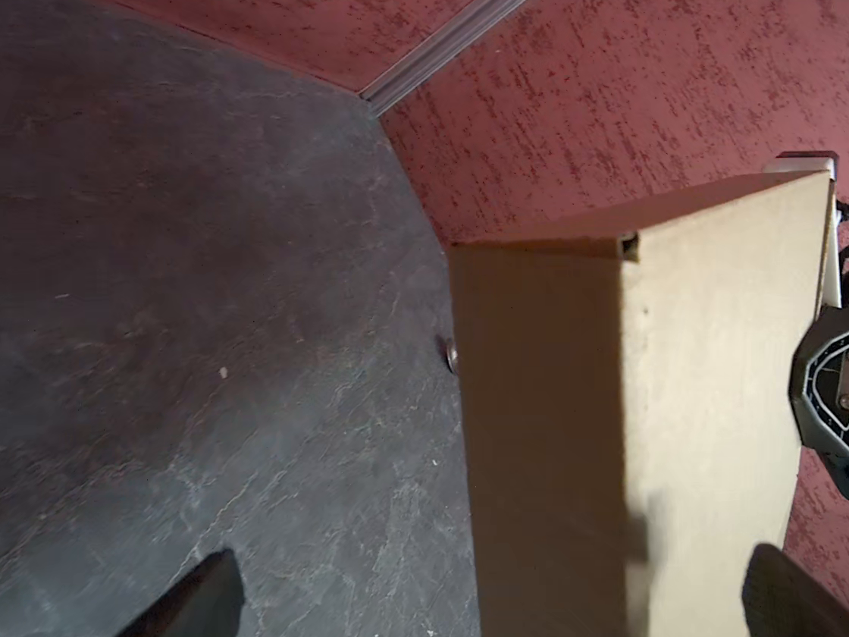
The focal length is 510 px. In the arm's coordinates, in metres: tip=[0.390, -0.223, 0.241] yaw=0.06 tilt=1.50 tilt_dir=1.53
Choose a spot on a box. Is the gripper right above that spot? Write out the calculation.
Box: pixel (676, 422)
Spot straight below the gripper: below the image
Offset right in the image ≈ 0.008 m
Offset up in the image ≈ 0.020 m
Image right, in the arm's axes = (cos(yaw), sin(yaw)) = (cos(0.06), sin(0.06)) = (0.998, 0.060)
Image up, in the arm's axes = (-sin(yaw), cos(yaw)) = (-0.060, 0.998)
Move = offset right * image right + offset up * image up = 0.008 * (0.998, 0.060) + 0.020 * (-0.060, 0.998) = (0.007, 0.020) m
Goal = tip + move = (0.390, -0.223) + (0.007, 0.020) = (0.397, -0.203) m
Length of the move = sqrt(0.007^2 + 0.020^2) = 0.021 m
Lined up (within 0.02 m)? 0.021 >= 0.02, so no
